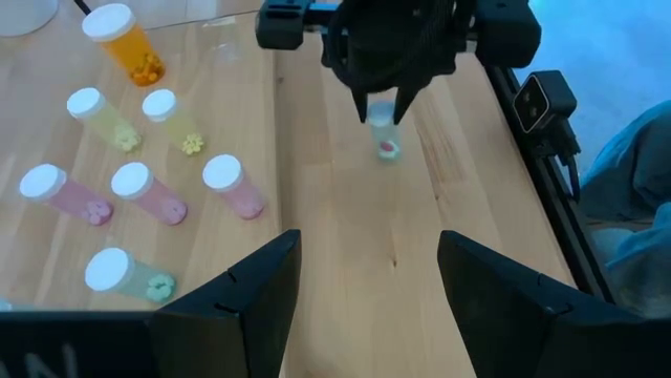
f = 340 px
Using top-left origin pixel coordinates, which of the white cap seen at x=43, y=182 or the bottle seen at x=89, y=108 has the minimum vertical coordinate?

The bottle.

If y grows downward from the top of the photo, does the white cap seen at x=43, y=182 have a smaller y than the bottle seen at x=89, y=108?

No.

